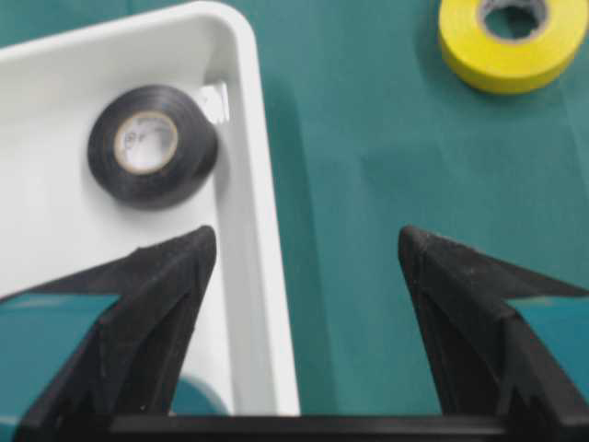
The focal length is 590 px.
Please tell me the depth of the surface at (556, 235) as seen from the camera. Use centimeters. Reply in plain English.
The depth of the surface at (556, 235) is 29.8 centimeters.
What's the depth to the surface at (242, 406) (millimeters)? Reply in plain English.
From where the picture was taken, the surface at (242, 406) is about 303 millimeters away.
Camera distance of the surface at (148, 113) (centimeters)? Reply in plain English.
In this image, the depth of the surface at (148, 113) is roughly 33.2 centimeters.
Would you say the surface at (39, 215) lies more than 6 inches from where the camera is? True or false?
true
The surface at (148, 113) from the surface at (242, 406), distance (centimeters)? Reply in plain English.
The segment joining the surface at (148, 113) and the surface at (242, 406) has a length of 16.7 centimeters.
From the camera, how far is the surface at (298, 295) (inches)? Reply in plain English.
The surface at (298, 295) has a depth from the camera of 12.3 inches.
